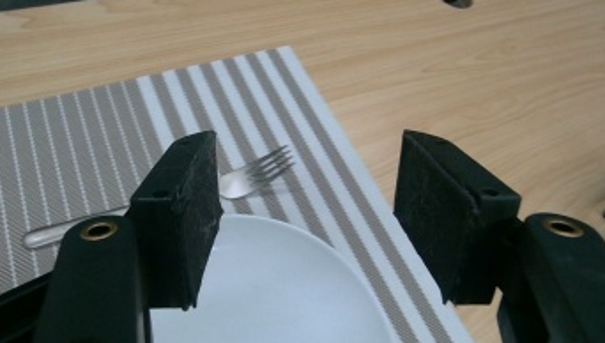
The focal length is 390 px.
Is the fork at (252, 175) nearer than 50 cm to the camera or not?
Yes
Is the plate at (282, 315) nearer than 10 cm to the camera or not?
No
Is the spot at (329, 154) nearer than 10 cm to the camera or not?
No
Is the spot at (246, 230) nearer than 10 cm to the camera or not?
No
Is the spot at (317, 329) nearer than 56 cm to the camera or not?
Yes
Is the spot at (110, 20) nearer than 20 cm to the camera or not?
No
